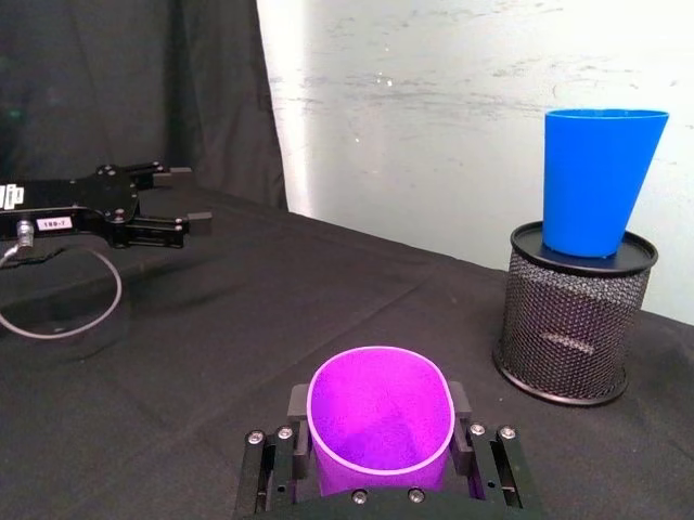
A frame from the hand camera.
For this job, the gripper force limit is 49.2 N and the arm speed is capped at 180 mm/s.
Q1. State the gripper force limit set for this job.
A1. The gripper force limit for this job is 49.2 N.

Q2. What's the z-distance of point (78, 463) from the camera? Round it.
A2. 24 cm

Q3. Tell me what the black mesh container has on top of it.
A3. A blue cup is standing on top of the black mesh container.

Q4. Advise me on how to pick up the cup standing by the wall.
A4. Grip it gently by its sides and lift it straight up so that the mesh holder beneath it doesn't tip.

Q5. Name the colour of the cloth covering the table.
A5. The cloth covering the table is black.

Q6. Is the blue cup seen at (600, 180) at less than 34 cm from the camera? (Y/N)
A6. Y

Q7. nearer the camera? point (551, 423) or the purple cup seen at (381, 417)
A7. the purple cup seen at (381, 417)

